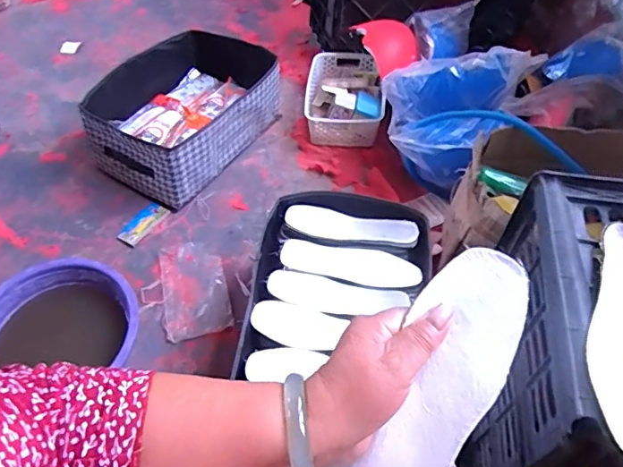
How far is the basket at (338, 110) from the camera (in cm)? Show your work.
Endpoints: (344, 52), (344, 147)
True size: about 25.1 cm
Size in the image = 147 - 52 = 95 px
Focal length: about 500 px
Distance from the camera = focal length * true size / size in the image = 500 * 25.1 / 95 = 132.1 cm
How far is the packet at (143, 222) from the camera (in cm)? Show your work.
Endpoints: (123, 243), (161, 206)
True size: about 12.0 cm
Size in the image = sqrt((161 - 123)^2 + (243 - 206)^2) = 53 px
Distance from the camera = focal length * true size / size in the image = 500 * 12.0 / 53 = 113.2 cm
